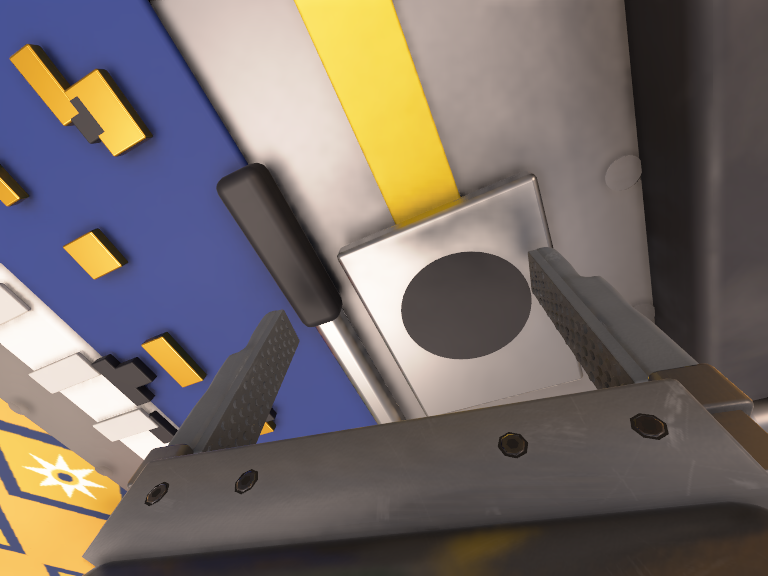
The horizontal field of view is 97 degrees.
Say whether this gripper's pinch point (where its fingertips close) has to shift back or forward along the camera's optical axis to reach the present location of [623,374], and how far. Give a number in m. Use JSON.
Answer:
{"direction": "back", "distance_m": 0.075}

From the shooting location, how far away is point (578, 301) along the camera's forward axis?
0.339 ft

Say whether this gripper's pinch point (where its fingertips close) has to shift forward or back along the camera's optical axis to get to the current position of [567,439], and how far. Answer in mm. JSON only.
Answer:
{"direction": "back", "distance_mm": 99}

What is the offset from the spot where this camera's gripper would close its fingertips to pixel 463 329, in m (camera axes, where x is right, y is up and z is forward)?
(0.035, -0.017, 0.032)

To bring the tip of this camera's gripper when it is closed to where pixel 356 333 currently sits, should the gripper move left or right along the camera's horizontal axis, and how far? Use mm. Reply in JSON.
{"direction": "left", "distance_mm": 26}

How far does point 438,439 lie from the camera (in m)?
0.062

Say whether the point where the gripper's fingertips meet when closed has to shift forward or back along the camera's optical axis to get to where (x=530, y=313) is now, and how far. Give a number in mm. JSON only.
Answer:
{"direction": "forward", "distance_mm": 26}

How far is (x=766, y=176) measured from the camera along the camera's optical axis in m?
0.122

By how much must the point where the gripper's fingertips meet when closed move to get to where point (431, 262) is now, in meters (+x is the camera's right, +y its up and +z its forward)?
(0.015, 0.018, 0.013)

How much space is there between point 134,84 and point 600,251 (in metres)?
0.235

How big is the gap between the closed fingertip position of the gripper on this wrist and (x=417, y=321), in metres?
0.035

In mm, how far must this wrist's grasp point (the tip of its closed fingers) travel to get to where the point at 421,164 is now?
64

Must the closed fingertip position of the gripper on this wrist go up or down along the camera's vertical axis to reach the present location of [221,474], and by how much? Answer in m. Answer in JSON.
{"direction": "down", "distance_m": 0.033}

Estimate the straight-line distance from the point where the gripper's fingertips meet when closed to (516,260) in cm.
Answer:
6.0

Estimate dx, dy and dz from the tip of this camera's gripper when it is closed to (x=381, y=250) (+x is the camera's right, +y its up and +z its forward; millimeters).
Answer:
(-10, 24, 12)

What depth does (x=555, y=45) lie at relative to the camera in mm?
138

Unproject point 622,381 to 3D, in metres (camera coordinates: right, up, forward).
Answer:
(0.057, -0.022, 0.081)

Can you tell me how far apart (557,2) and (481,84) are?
0.037 meters

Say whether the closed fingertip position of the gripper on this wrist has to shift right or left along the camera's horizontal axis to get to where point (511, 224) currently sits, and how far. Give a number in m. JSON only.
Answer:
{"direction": "right", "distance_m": 0.050}

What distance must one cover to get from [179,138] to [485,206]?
0.143m
